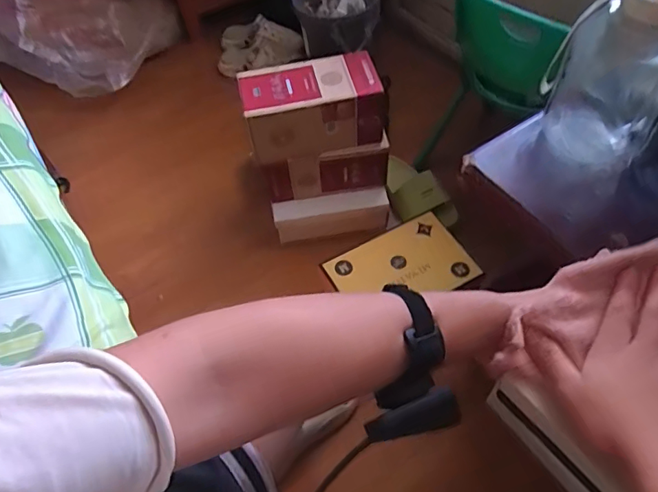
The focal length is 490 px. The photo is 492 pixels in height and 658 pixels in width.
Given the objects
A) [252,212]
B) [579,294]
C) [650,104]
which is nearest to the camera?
[579,294]

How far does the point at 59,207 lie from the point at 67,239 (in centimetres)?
10.7

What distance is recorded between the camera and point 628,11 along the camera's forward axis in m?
0.520

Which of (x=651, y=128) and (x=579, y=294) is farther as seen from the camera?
(x=651, y=128)

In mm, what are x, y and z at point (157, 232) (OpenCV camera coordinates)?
(-425, -33, 1214)

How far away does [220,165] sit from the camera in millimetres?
1316

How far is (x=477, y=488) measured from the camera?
0.849 meters

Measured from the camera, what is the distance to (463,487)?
33.70 inches

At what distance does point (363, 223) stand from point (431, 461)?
54.3 cm

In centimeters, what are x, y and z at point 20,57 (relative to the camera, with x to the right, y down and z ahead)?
(-87.9, -53.8, 139.7)

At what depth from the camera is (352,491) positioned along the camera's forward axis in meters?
0.876

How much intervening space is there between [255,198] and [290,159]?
18.3 centimetres

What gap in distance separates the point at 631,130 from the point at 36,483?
0.677 meters

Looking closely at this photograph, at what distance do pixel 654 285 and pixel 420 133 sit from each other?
942 mm

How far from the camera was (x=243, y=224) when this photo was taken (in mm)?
1190

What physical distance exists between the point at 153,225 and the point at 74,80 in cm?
60.3

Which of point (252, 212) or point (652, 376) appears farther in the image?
point (252, 212)

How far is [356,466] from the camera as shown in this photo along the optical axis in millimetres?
890

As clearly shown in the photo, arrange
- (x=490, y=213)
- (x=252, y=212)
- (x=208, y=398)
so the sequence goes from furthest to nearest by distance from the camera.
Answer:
(x=490, y=213) → (x=252, y=212) → (x=208, y=398)

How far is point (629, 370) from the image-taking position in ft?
1.203

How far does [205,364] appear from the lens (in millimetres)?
272

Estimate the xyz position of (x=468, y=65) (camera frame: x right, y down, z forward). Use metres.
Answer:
(0.312, -0.404, 1.097)
